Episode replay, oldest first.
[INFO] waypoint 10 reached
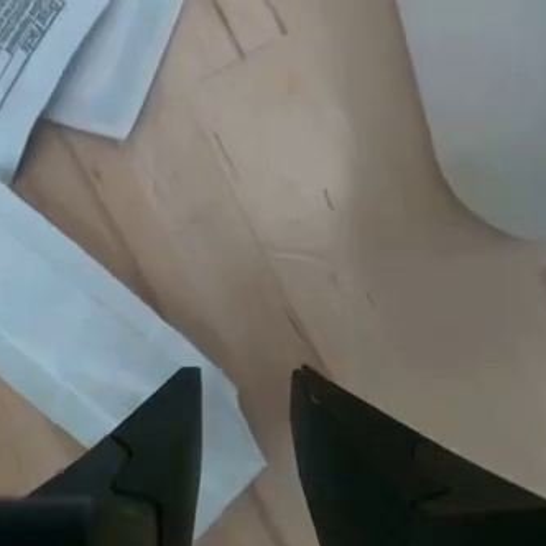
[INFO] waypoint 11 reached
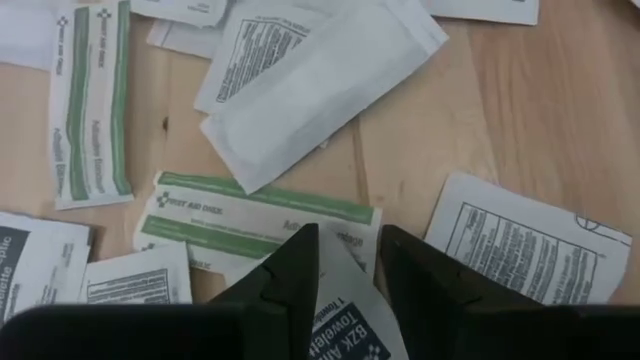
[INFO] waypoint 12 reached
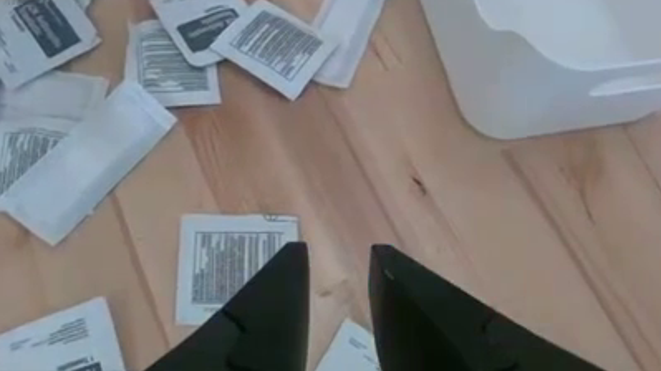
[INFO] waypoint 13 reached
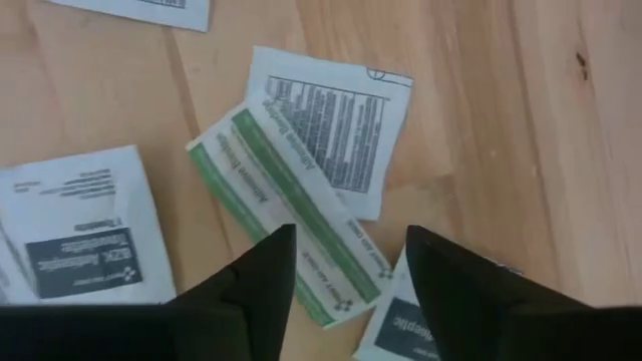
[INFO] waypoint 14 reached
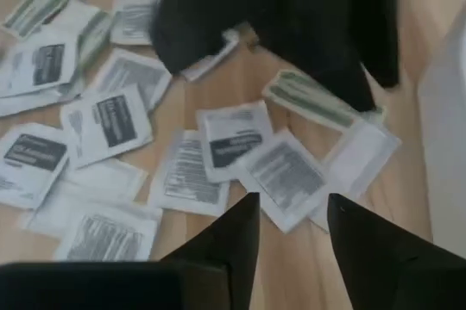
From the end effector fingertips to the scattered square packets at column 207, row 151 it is 99 millimetres.
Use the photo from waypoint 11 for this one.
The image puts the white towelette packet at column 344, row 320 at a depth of 105 millimetres.
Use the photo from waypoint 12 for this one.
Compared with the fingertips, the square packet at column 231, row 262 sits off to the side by 43 millimetres left.
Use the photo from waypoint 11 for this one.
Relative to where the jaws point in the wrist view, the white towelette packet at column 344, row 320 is 24 millimetres down.
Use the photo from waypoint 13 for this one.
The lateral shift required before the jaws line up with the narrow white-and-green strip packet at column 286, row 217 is 25 millimetres left.
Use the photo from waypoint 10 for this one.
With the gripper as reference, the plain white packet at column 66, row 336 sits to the left.
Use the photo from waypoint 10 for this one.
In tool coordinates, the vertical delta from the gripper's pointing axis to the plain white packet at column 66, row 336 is 6 millimetres up.
